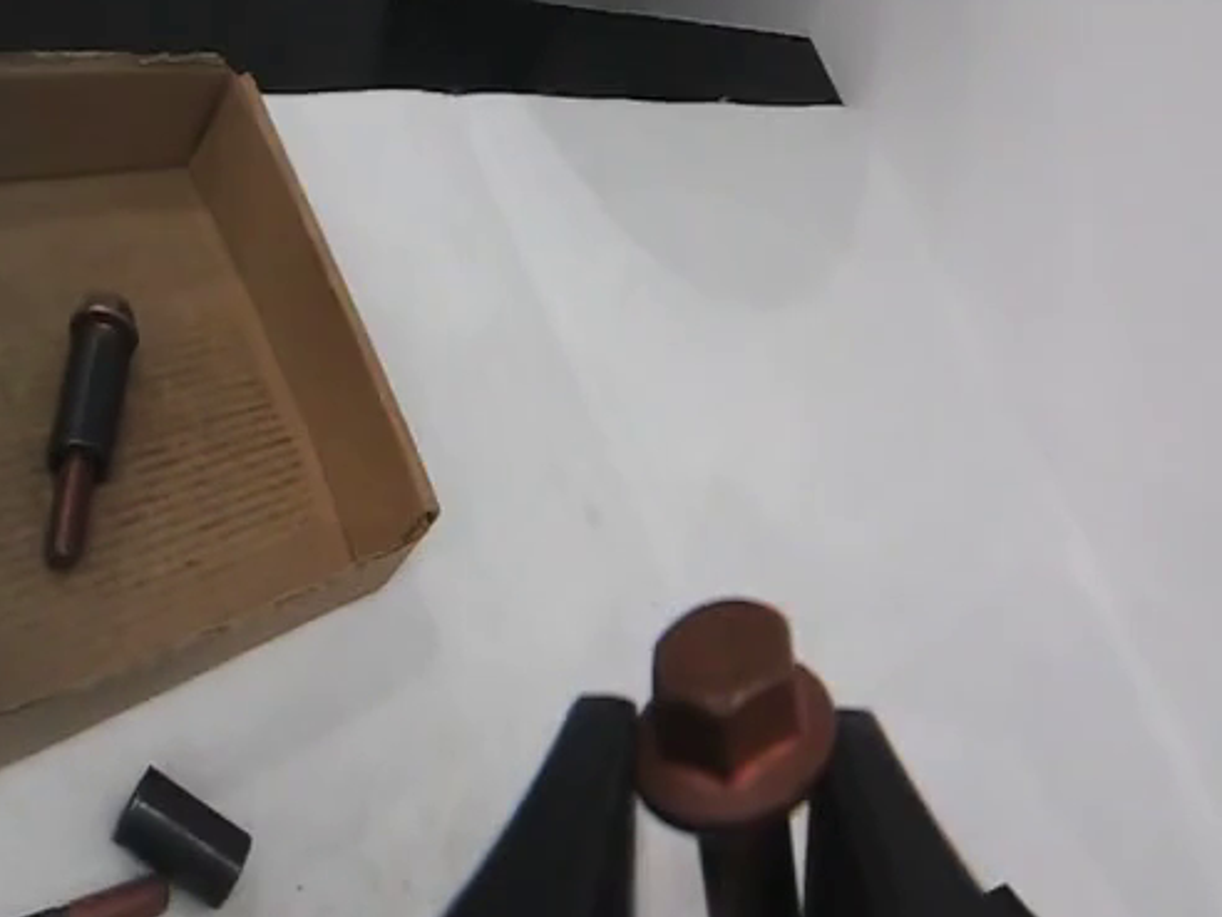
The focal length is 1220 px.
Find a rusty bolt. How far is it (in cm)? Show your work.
Location: (736, 729)
Edge pixels: (736, 600), (736, 826)
Size in pixels = 826 - 600 = 226 px
Physical size ≈ 1.9 cm
Depth = focal length × physical size / size in pixels = 1220 × 1.9 / 226 = 10.3 cm
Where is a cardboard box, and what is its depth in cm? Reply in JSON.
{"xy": [267, 495], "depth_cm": 37.3}
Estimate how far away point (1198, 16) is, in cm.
60.1
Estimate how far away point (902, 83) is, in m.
0.715
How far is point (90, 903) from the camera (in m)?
0.285
